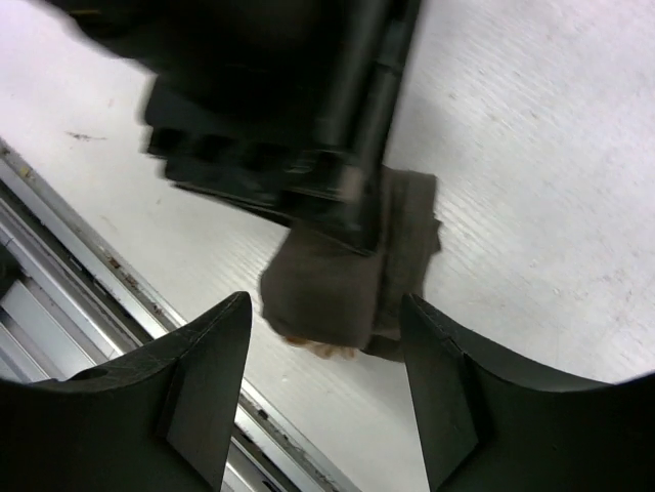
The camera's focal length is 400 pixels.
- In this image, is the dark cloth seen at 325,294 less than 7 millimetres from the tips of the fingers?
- No.
